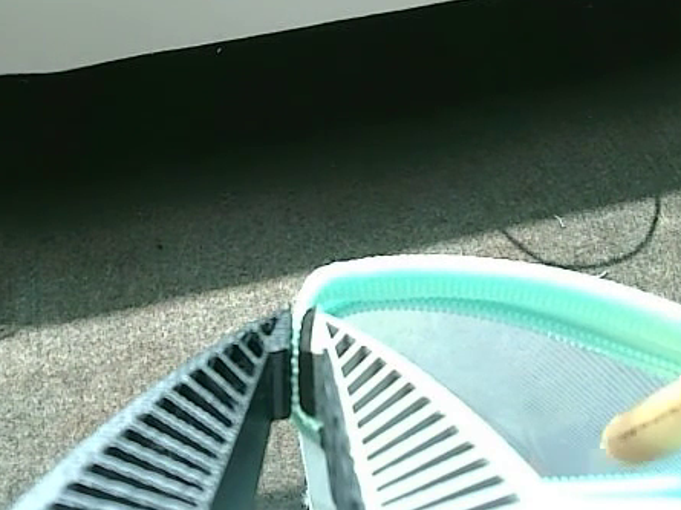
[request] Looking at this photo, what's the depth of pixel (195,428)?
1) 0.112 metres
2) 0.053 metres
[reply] 1) 0.112 metres
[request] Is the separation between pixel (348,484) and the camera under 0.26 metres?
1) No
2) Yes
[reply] 2) Yes
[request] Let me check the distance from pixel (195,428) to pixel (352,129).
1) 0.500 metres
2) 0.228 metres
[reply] 2) 0.228 metres
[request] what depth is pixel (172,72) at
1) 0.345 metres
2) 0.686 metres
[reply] 1) 0.345 metres
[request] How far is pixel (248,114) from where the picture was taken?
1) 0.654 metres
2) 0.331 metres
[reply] 2) 0.331 metres
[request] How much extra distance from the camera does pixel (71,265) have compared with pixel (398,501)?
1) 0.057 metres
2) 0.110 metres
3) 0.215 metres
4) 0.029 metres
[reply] 3) 0.215 metres
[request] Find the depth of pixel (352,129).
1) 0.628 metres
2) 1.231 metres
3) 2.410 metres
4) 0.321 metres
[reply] 4) 0.321 metres
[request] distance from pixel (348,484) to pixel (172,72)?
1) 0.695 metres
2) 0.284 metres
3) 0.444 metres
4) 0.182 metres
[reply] 2) 0.284 metres
